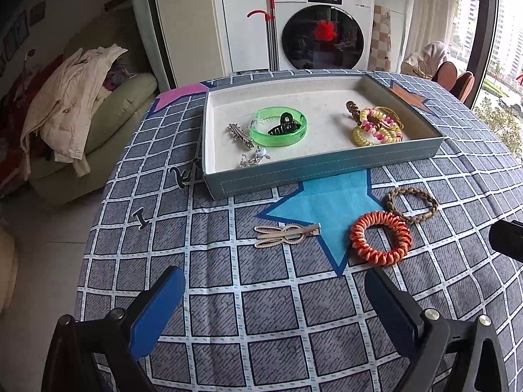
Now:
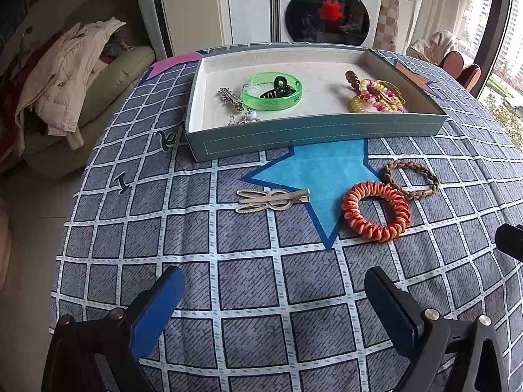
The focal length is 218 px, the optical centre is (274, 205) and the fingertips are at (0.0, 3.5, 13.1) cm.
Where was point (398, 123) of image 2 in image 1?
[397, 151]
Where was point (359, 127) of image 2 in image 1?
[361, 160]
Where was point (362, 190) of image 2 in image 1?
[367, 220]
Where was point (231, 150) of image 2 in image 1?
[245, 188]
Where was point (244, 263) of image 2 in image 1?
[265, 293]
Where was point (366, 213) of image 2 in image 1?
[371, 241]
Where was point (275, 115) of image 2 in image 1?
[284, 153]
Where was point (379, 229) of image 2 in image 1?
[383, 254]
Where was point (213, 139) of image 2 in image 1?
[229, 180]
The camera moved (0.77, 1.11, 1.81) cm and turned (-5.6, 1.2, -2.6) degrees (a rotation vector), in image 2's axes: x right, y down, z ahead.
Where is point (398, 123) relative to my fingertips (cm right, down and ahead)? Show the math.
In image 1: (397, 151)
Lens distortion: too large to triangulate
Depth by eye ~ 18.6 cm
Right of the camera ~ 12.7 cm
Down from the camera ~ -8.5 cm
Offset = (right, down, depth) - fingertips = (12.7, -8.5, 18.6) - (0.0, 3.5, 13.1) = (12.7, -12.0, 5.5) cm
Is that point where the fingertips would close? no
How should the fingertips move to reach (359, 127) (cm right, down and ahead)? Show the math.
In image 1: (361, 160)
Lens distortion: too large to triangulate
Depth by eye ~ 18.7 cm
Right of the camera ~ 8.1 cm
Down from the camera ~ -7.5 cm
Offset = (right, down, depth) - fingertips = (8.1, -7.5, 18.7) - (0.0, 3.5, 13.1) = (8.1, -11.0, 5.6) cm
Is that point where the fingertips would close? no
